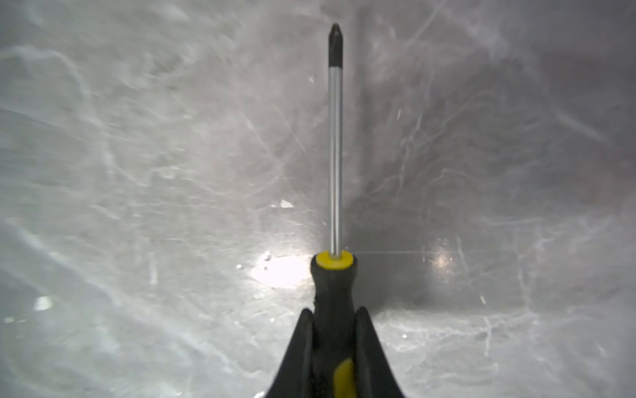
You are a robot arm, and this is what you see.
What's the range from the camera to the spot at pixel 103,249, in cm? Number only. 12.6
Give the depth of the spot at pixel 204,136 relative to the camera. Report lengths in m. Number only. 0.104
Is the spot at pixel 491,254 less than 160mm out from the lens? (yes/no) Yes.
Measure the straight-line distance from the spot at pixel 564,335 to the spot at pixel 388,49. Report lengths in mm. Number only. 136
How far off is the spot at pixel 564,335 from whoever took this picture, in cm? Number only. 9.7
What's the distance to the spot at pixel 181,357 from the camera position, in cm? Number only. 13.4
